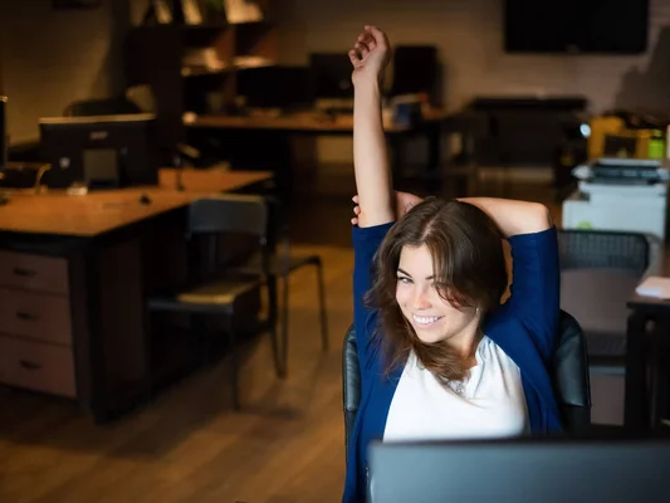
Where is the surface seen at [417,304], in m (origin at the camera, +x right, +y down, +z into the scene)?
(0.13, 0.08, 1.66)

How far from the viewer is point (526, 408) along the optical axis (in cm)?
177

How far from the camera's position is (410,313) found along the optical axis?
168cm

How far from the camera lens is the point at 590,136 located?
8.91m

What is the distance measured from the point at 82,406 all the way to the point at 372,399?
2.70 meters

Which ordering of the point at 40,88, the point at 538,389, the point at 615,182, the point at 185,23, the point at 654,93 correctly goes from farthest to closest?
the point at 654,93, the point at 185,23, the point at 40,88, the point at 615,182, the point at 538,389

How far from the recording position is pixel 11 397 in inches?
178

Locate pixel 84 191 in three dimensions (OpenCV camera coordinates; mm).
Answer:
(-1169, -279, 4978)

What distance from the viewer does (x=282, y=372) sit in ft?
15.7

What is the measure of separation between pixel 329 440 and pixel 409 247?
98.4 inches

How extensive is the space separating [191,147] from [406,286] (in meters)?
6.56

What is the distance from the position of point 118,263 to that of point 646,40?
6.88m

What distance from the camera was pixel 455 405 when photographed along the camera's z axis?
66.0 inches

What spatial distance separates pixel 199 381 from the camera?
4717mm

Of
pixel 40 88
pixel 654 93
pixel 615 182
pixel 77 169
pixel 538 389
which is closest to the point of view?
pixel 538 389

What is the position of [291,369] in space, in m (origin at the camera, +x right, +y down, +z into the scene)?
(-0.20, 0.54, 4.86)

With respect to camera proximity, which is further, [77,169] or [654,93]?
[654,93]

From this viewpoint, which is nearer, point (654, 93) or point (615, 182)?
point (615, 182)

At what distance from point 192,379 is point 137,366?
0.36 metres

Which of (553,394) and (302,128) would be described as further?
(302,128)

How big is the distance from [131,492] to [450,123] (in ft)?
17.9

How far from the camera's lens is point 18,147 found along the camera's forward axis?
241 inches

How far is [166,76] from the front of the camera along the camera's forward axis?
763 centimetres
